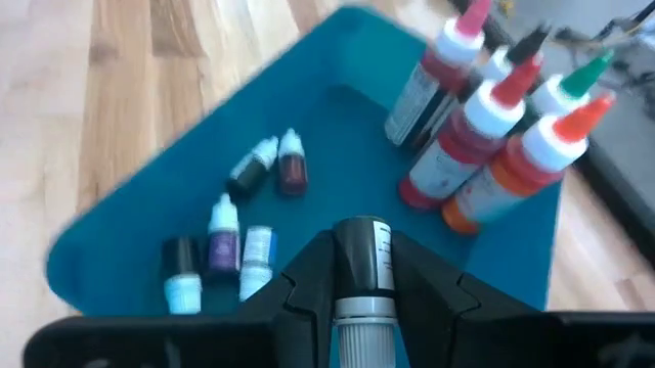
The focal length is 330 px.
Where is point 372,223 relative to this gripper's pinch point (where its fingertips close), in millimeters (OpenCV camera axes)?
(2, -8, -12)

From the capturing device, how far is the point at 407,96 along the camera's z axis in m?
0.239

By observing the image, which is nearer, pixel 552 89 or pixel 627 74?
pixel 552 89

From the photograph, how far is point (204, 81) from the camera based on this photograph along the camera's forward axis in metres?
0.264

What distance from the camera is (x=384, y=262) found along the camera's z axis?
92 mm

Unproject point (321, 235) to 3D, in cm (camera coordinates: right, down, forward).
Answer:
(-0.2, 1.5, 10.2)

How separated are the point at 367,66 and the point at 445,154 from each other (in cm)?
12.0

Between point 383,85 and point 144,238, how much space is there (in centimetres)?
21.2

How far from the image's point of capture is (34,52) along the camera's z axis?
0.788 ft

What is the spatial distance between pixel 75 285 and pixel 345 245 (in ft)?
0.346

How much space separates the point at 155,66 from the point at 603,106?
29.0 cm

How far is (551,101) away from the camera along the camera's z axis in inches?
7.61

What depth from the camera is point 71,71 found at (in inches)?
9.43

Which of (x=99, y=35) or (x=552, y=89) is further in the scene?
(x=99, y=35)

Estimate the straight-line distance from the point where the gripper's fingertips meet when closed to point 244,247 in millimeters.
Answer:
106

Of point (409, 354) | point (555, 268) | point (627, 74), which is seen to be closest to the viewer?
point (409, 354)

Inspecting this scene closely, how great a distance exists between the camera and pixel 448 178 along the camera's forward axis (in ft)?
0.676

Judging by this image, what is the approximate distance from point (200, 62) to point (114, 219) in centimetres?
17.9

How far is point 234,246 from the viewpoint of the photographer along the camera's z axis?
18.2cm

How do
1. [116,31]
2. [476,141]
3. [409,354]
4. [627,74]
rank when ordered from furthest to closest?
1. [627,74]
2. [116,31]
3. [476,141]
4. [409,354]

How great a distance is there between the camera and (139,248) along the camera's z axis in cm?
16.3

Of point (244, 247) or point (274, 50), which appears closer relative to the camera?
point (244, 247)

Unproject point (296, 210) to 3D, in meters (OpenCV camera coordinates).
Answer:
(-0.021, 0.016, 0.220)

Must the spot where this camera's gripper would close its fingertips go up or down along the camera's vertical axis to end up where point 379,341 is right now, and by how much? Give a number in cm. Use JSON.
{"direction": "down", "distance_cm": 2.1}

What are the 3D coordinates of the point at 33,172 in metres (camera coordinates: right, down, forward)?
(-0.174, -0.008, 0.195)

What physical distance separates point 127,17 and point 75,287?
9.98 inches

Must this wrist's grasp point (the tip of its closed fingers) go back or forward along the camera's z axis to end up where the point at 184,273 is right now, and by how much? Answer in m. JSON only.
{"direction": "forward", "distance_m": 0.058}
